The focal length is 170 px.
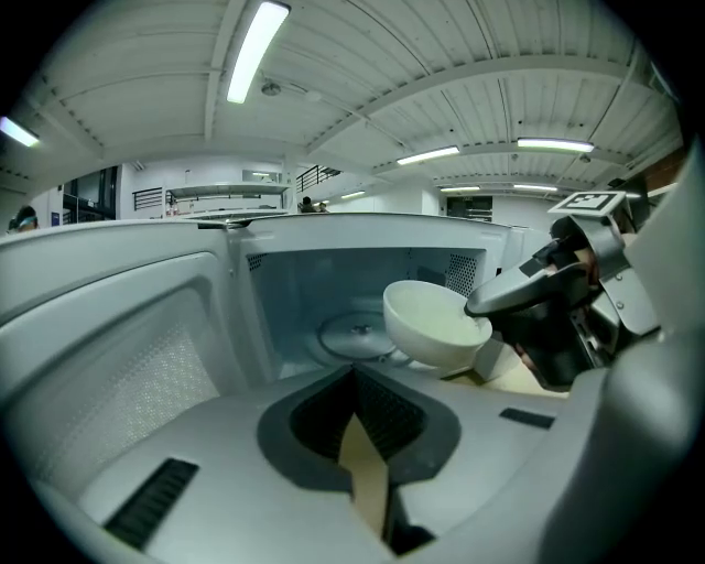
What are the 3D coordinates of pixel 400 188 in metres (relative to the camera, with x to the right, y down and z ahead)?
(1.496, -2.819, 4.616)

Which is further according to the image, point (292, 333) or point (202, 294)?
point (292, 333)

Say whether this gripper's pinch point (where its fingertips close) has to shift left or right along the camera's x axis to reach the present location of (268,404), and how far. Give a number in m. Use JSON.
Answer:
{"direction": "left", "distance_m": 0.041}

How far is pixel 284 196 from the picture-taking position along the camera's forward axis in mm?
2852

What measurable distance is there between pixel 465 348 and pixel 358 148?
13.385 ft

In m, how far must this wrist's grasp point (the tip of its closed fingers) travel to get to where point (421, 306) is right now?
0.086

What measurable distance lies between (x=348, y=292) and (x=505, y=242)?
36.7 cm

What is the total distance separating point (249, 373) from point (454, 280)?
311 mm

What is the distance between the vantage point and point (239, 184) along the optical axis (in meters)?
1.942

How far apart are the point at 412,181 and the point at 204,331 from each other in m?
5.572

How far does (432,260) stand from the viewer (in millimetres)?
315

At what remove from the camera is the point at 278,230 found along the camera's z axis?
0.145 m

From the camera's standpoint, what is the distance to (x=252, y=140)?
2.176m

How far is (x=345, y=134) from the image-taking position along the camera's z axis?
2.463m

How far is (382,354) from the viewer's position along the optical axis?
260 millimetres

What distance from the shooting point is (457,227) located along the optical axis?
0.539ft

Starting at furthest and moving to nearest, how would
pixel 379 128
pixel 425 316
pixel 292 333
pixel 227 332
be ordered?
pixel 379 128, pixel 292 333, pixel 425 316, pixel 227 332

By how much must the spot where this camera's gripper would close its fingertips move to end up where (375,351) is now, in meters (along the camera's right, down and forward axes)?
(0.032, 0.068, 0.157)

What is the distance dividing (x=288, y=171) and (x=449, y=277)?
359.9 cm

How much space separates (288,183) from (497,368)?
3.368 metres

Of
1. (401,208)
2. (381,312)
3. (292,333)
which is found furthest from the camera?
(401,208)

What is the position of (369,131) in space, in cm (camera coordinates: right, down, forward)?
(31.8, -265.6, 235.9)

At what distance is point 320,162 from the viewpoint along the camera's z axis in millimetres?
3147

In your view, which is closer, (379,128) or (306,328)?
(306,328)

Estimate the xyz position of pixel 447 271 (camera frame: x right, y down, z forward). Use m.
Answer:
(0.167, -0.016, 0.264)

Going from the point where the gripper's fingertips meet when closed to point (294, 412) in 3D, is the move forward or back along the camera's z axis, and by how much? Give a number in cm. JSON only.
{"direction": "back", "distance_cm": 5.9}

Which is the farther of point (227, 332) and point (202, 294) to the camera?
point (227, 332)
